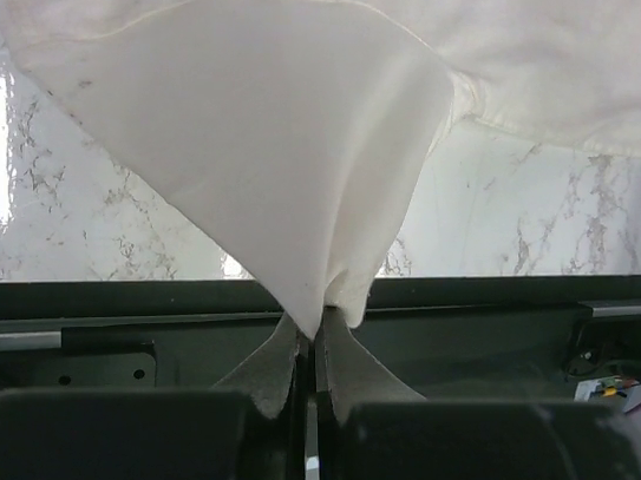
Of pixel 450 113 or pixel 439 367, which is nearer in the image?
pixel 450 113

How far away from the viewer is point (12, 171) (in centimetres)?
23.3

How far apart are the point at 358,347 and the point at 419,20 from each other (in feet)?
0.895

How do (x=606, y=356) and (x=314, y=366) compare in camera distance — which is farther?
(x=606, y=356)

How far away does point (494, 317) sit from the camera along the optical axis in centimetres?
41.6

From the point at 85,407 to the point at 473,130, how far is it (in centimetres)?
36.2

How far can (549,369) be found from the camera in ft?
1.543

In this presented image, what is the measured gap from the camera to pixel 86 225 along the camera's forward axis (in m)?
0.254

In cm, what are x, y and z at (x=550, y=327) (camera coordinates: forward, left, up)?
(45.5, -22.8, -8.7)

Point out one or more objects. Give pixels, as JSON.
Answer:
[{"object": "cloth", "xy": [287, 145]}]

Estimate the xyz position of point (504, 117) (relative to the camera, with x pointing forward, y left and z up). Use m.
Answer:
(0.364, -0.144, 0.096)

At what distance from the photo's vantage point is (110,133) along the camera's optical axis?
0.251m

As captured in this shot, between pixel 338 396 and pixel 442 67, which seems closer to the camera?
pixel 338 396

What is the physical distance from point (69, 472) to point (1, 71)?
0.832 feet

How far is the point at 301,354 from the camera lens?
9.8 cm

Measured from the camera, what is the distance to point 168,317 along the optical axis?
29.0cm

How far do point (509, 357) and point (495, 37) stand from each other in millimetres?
284

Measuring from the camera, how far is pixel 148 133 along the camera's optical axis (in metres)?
0.259
